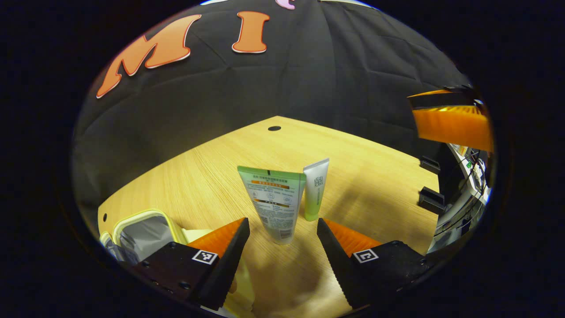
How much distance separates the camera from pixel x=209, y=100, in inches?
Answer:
16.1 in
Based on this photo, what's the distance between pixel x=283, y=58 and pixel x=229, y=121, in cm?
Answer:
40.4 cm
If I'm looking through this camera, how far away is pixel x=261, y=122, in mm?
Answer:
626 mm
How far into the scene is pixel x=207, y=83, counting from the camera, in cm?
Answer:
36.2 cm
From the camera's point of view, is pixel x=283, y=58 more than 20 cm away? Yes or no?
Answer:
yes
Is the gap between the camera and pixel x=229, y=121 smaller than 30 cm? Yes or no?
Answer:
no
